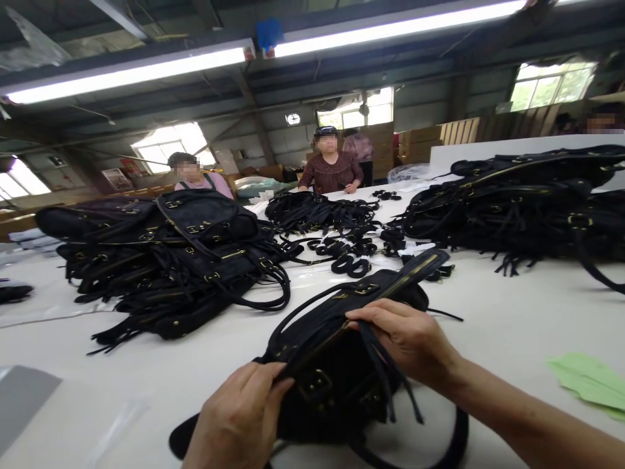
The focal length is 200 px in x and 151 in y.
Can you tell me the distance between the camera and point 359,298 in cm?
32.2

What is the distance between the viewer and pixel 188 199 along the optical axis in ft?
2.159

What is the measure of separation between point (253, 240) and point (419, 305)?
0.501 meters

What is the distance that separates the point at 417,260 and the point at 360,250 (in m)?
0.311

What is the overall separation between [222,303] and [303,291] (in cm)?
21.3

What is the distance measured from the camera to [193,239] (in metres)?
0.528

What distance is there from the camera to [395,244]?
0.669 m

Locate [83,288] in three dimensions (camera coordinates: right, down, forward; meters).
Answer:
(-0.837, 0.263, 0.681)

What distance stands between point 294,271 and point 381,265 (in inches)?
10.47

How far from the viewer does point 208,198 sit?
2.232 feet

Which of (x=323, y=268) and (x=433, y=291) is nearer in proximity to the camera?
(x=433, y=291)

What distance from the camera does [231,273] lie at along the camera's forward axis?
0.548 metres

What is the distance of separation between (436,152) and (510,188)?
3.749 feet

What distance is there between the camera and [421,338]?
20.5cm

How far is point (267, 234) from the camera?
2.454 feet

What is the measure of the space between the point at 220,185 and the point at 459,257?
5.042 ft

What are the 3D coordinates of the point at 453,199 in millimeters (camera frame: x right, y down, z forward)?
(405, -133, 625)

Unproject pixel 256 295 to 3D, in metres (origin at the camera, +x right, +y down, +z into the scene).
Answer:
(-0.152, 0.218, 0.542)

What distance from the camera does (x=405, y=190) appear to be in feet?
4.590
